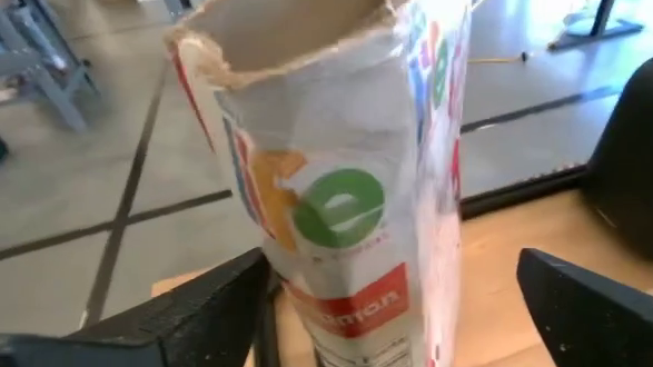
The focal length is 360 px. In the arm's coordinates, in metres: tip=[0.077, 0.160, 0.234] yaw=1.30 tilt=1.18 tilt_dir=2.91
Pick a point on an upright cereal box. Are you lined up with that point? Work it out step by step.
Upright cereal box: at (356, 195)
Going straight down, the gripper lands at: (392, 261)
Error right in the picture: about -0.007 m
Error up in the picture: about -0.009 m, ignoring height (the point only appears above the landing spot because of the viewpoint)
Picture right, in the arm's axes = (cos(yaw), sin(yaw)) = (cos(1.30), sin(1.30)) = (0.267, 0.964)
Picture up, in the arm's axes = (-sin(yaw), cos(yaw)) = (-0.964, 0.267)
Move = error right * picture right + error up * picture up = -0.007 * (0.267, 0.964) + (-0.009) * (-0.964, 0.267) = (0.007, -0.009) m
Target = tip + move = (0.077, 0.160) + (0.007, -0.009) = (0.084, 0.151) m
Length of the move = sqrt(0.007^2 + (-0.009)^2) = 0.011 m
Lined up (within 0.02 m)? 0.011 < 0.02, so yes
